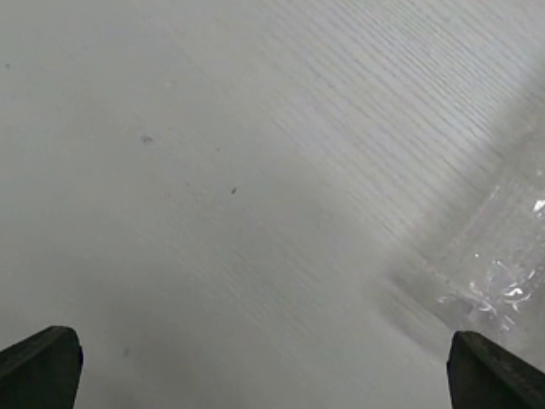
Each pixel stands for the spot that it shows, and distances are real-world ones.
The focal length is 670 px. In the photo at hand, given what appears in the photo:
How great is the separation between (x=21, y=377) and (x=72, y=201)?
0.711 feet

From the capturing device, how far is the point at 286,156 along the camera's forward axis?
0.323m

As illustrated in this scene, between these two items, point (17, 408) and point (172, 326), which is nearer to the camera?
point (17, 408)

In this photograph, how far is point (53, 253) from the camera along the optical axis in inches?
12.85

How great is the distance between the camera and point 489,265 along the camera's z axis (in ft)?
1.049

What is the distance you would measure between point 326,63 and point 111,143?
10.9cm

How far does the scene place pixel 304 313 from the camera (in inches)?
12.79

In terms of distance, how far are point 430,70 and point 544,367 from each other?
0.152 meters

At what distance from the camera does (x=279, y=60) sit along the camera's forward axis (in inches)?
12.67

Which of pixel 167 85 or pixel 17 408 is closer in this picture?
pixel 17 408

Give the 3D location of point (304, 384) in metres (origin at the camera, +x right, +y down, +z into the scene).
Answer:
(0.016, 0.090, 0.326)

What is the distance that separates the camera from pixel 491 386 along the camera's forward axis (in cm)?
11.5

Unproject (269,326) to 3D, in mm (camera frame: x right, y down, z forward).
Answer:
(-2, 60, 325)

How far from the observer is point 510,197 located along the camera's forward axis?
0.321 metres

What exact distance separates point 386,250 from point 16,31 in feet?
0.670

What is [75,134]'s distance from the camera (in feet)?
1.064

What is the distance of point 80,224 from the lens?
1.068 ft

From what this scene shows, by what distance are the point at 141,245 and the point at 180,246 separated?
0.019 meters

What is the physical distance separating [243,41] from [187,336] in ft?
0.474

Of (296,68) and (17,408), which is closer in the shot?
(17,408)

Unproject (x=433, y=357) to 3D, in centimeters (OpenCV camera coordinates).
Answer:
(8.0, 7.6, 32.4)
